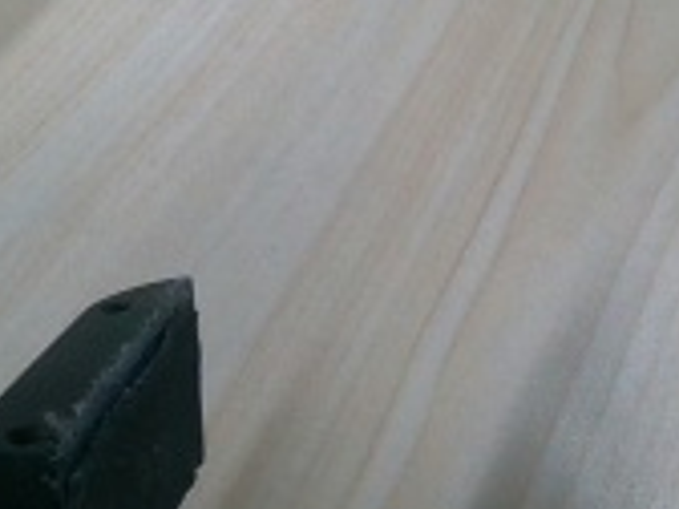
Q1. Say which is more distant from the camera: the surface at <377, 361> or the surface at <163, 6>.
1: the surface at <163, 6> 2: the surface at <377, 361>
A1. 1

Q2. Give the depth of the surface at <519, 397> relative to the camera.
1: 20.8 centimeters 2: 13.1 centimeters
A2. 2

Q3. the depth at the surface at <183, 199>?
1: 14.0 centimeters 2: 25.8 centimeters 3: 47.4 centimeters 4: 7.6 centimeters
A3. 1

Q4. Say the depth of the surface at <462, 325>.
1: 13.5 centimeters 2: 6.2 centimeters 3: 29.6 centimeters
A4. 1

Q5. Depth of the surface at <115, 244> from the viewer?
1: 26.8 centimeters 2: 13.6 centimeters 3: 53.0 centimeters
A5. 2

